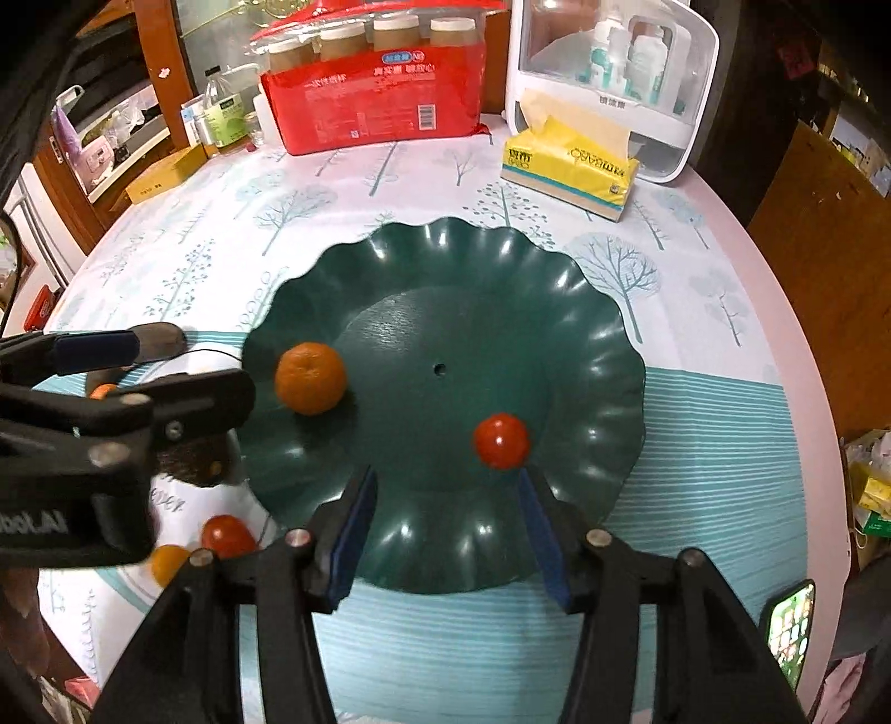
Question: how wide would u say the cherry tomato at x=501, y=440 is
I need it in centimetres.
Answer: Around 3 cm, I'd say.

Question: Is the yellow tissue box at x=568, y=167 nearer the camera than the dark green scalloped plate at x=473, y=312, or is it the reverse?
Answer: The dark green scalloped plate is closest.

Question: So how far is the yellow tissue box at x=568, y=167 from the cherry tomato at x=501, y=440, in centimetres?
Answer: It comes to 28 cm.

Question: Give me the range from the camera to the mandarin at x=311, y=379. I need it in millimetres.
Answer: Roughly 165 mm from the viewpoint.

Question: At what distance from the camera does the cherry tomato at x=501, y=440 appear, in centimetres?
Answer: Maybe 15 cm.

